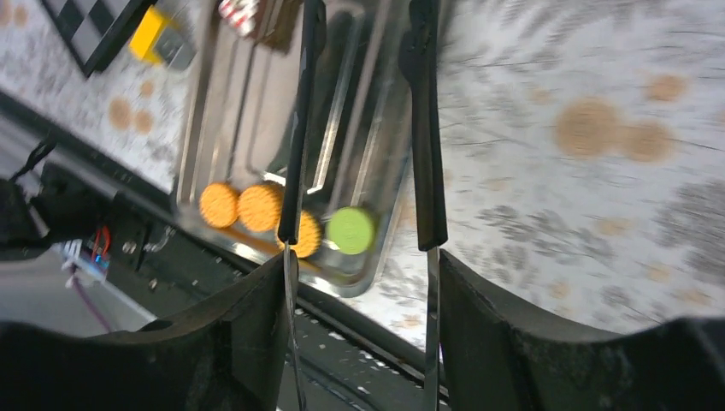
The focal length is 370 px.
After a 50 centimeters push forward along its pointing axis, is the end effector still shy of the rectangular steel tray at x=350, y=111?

No.

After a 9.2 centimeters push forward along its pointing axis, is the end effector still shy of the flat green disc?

Yes.

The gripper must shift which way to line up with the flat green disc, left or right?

Left.

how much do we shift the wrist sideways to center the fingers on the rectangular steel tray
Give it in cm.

Left: 1.4 centimeters.

